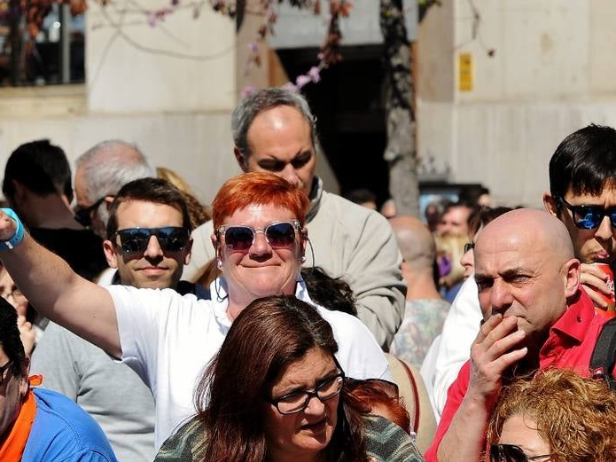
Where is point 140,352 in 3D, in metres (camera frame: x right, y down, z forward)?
(-0.52, 0.38, 9.67)

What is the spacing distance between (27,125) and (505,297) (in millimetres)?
29000

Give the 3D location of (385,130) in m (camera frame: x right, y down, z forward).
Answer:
(0.90, -1.17, 36.67)

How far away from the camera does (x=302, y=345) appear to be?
8.19m

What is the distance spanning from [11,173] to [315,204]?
380 cm

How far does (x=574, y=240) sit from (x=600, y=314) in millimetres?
991

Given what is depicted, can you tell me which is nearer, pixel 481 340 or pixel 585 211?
pixel 481 340

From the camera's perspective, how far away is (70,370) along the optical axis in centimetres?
1128

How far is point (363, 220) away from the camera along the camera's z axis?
12658 mm

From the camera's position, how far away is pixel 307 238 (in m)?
9.90

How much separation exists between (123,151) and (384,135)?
21.4 metres

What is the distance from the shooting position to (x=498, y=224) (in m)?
9.19

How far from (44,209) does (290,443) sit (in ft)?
25.7

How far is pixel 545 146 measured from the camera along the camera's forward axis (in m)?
32.6

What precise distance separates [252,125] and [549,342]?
3.40 m

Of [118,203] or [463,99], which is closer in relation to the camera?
[118,203]

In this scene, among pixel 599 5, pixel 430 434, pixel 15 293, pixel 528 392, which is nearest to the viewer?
pixel 528 392

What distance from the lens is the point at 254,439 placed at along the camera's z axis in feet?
27.3

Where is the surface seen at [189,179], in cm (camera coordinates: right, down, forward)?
(-135, -58, 3543)

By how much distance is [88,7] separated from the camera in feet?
110

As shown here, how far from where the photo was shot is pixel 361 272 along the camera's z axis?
12522 mm

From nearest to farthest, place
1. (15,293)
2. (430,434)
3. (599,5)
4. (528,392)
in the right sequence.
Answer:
(528,392) → (430,434) → (15,293) → (599,5)

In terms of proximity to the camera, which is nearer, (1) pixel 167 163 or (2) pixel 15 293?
(2) pixel 15 293
